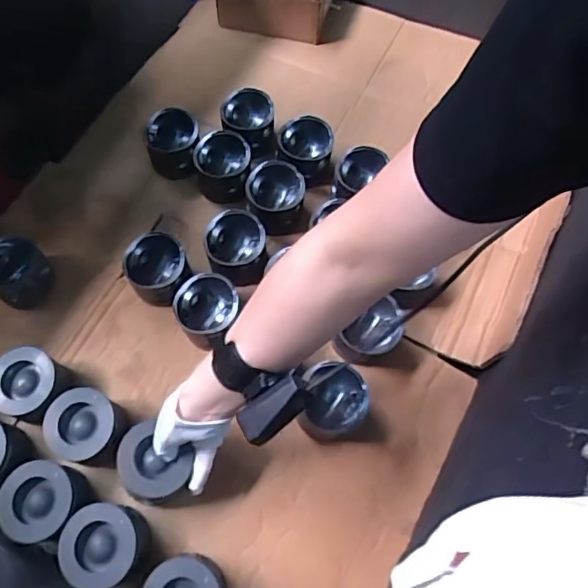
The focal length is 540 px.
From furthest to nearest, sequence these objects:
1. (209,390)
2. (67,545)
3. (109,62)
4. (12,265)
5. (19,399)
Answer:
(109,62), (12,265), (19,399), (67,545), (209,390)

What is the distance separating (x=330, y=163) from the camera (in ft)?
2.761

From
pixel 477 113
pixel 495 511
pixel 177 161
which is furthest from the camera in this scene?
pixel 177 161

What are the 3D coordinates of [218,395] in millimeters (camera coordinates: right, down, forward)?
(-73, 95, 521)

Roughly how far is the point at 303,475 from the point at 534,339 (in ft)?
1.053

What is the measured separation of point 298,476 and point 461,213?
48.2cm

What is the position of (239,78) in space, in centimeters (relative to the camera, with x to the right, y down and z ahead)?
(-10.0, -38.9, 95.1)

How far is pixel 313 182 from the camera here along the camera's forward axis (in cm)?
84.5

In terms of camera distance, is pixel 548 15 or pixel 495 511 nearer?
pixel 548 15

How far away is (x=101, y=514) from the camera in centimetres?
60.6

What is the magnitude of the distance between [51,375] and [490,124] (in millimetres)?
599

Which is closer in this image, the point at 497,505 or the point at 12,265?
the point at 497,505

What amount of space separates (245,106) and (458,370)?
0.499 m

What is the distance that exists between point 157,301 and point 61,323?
147mm

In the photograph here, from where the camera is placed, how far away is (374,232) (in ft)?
1.208

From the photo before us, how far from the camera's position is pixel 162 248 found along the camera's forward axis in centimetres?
75.0

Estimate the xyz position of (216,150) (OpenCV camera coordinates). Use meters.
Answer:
(-0.120, -0.222, 0.818)

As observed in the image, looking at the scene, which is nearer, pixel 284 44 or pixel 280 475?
pixel 280 475

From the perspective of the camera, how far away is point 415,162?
1.042 feet

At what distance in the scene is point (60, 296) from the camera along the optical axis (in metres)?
0.780

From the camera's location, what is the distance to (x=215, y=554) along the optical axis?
0.658 metres

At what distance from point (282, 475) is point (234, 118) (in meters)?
0.536

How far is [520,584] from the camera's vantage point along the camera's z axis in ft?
0.982
